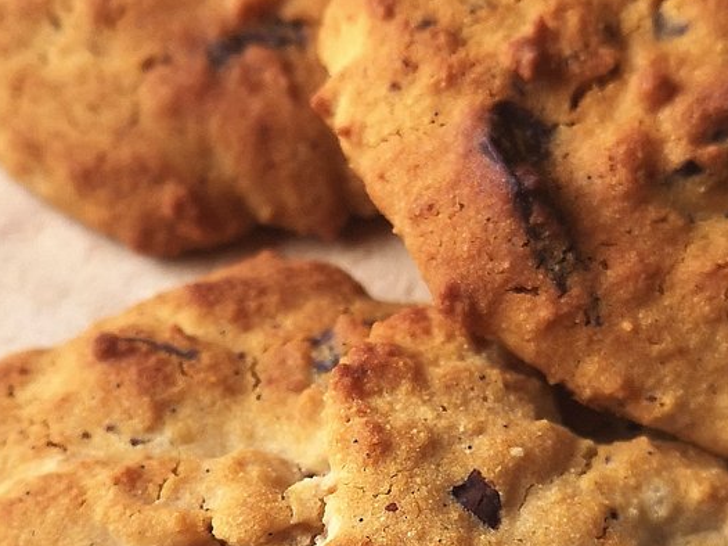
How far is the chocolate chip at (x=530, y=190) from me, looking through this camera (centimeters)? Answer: Approximately 21 centimeters.
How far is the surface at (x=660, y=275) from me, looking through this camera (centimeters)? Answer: Approximately 21 centimeters.
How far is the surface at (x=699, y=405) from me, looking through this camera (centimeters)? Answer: Approximately 21 centimeters.
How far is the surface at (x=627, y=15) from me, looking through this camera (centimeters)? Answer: Approximately 22 centimeters.
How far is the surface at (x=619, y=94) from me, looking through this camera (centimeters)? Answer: Approximately 22 centimeters.
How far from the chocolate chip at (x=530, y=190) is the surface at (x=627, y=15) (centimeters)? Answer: Approximately 2 centimeters.
